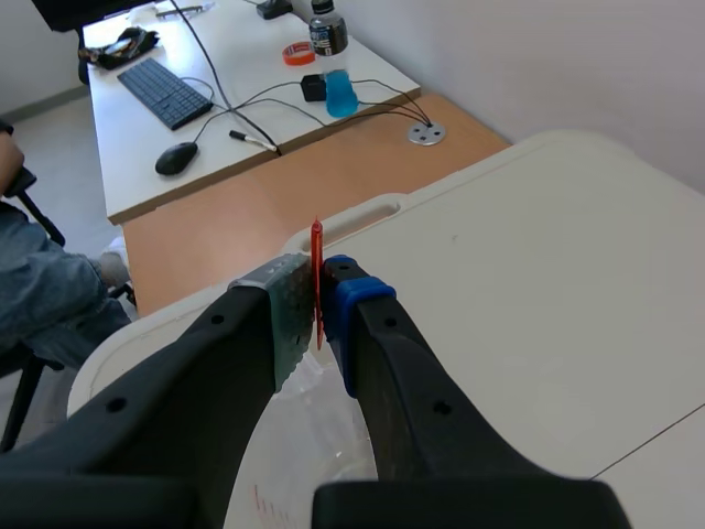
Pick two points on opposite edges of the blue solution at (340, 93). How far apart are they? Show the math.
True size ≈ 5.8 cm
Edges: (326, 94), (353, 93)
Size in the image = sqrt((353 - 326)^2 + (94 - 93)^2) = 27 px
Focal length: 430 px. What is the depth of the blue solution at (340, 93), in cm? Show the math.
Distance = focal length * true size / size in the image = 430 * 5.8 / 27 = 92.4 cm
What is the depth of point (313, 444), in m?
0.290
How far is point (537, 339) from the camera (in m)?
0.315
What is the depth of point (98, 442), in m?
0.057
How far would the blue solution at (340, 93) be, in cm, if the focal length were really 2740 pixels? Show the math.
Distance = focal length * true size / size in the image = 2740 * 5.8 / 27 = 588.6 cm
